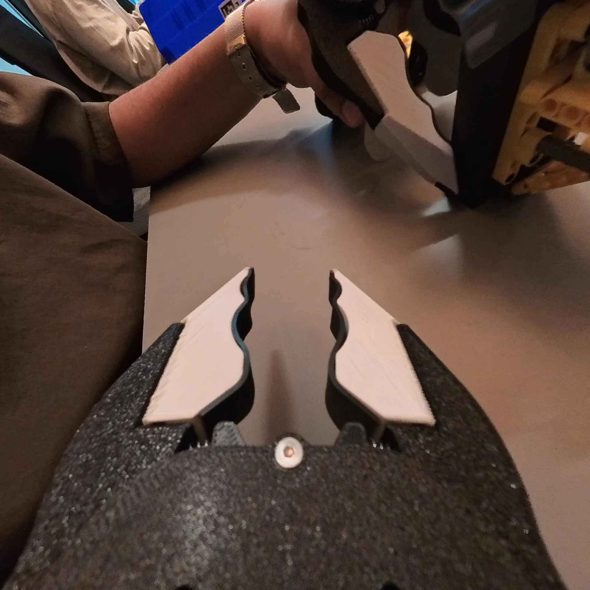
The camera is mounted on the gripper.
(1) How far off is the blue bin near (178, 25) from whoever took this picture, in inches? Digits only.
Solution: 16.7
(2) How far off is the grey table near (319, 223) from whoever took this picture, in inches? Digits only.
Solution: 8.1
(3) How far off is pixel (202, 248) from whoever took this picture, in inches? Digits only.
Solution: 10.0
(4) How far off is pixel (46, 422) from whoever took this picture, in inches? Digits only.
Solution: 7.3
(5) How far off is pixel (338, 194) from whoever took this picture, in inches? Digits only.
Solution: 8.2
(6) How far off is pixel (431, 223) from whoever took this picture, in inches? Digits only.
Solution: 6.5
